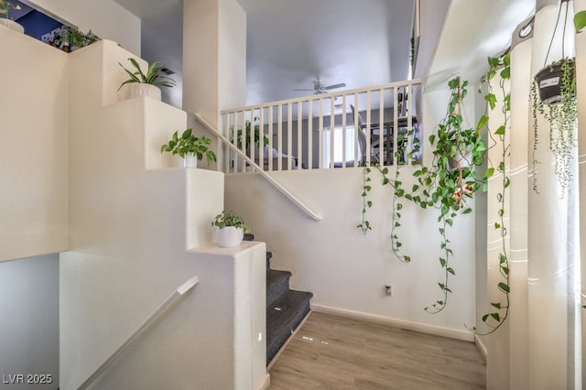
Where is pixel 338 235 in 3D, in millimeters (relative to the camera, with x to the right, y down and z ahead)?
(453, 407, 2473)

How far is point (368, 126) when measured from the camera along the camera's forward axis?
95.9 inches

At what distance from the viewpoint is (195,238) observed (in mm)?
1522

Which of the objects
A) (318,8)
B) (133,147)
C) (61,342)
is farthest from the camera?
(318,8)

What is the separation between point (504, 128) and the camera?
4.49ft

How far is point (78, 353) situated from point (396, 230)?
9.07 ft

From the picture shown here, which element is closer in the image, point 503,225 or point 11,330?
point 503,225

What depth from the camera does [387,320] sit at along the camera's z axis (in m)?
2.29

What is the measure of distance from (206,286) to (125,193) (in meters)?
0.88

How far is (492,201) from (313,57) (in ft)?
13.3

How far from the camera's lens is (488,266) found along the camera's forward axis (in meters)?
1.50

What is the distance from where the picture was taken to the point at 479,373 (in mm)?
1701

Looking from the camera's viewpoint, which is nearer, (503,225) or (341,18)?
(503,225)

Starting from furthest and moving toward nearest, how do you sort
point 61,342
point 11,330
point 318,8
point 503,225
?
1. point 318,8
2. point 11,330
3. point 61,342
4. point 503,225

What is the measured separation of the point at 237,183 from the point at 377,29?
3220mm

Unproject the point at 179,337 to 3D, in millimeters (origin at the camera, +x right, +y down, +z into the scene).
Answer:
(-683, 860, 1493)

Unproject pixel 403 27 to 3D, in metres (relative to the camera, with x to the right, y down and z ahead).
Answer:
(1.69, -2.56, 3.78)

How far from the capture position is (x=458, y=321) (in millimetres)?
2100

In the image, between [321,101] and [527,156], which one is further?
[321,101]

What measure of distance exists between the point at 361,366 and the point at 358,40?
14.5 feet

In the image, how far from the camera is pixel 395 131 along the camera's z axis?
7.52 ft

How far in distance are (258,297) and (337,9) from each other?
149 inches

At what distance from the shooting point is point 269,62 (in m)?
4.68
